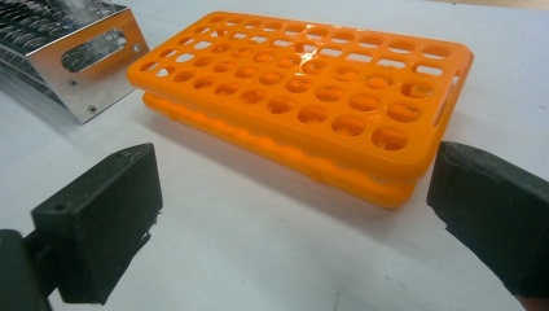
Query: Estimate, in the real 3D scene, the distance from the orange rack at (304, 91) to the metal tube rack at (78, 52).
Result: 225 millimetres
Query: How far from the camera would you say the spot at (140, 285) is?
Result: 162 millimetres
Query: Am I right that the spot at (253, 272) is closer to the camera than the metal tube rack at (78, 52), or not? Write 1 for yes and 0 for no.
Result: 1
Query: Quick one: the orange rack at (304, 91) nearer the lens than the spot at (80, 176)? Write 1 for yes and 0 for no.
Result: 0
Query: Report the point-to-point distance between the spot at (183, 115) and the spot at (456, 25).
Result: 298 millimetres
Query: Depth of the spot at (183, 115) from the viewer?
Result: 225 millimetres
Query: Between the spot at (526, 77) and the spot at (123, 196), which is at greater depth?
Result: the spot at (526, 77)
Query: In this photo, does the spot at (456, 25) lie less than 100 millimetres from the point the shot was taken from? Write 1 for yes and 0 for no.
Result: 0
